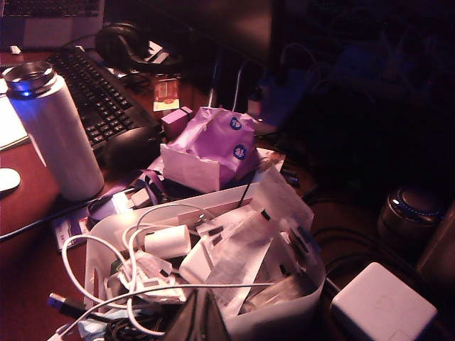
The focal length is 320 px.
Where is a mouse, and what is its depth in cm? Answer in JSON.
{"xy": [131, 149], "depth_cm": 52.3}
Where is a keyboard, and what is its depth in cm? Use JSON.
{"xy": [108, 110], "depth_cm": 61.5}
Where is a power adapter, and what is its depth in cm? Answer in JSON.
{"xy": [377, 307], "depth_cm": 33.6}
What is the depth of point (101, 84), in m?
0.681
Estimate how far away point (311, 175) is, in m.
0.521
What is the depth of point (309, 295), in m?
0.289
